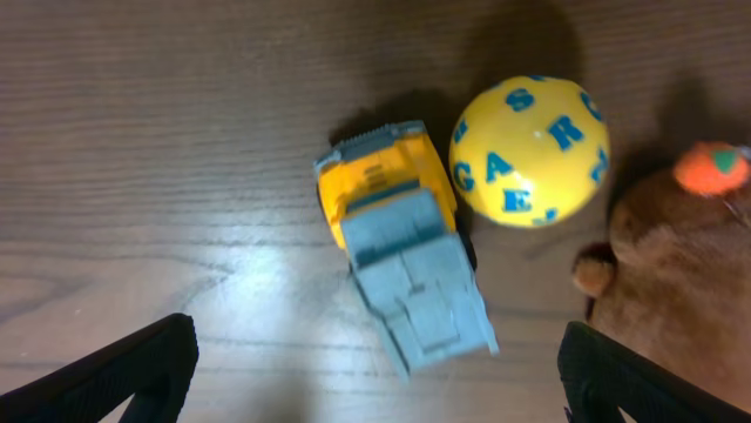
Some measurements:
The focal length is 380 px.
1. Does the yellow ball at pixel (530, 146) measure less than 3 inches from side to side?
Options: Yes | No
Yes
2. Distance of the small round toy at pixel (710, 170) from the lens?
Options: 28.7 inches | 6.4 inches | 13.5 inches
6.4 inches
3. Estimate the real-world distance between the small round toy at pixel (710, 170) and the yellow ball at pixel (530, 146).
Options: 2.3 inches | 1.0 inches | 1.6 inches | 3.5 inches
3.5 inches
